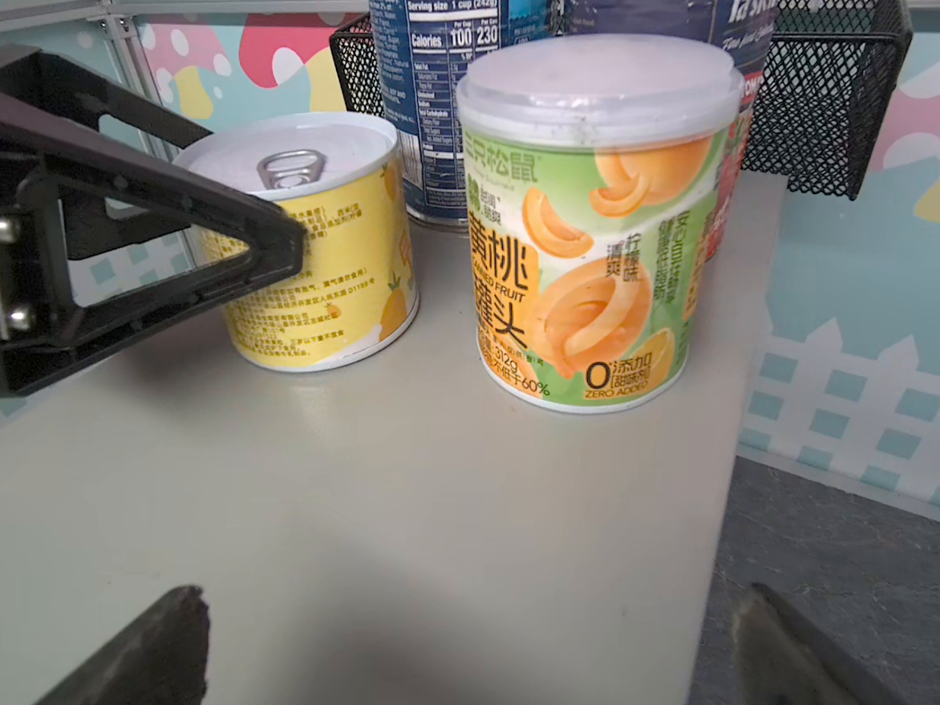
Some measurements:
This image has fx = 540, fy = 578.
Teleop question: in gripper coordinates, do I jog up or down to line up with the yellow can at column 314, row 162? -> up
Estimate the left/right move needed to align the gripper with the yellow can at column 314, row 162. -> left: 4.7 centimeters
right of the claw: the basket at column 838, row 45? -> yes
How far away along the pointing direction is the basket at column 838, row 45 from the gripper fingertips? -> 23.4 centimeters
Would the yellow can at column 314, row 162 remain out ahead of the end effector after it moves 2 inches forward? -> yes
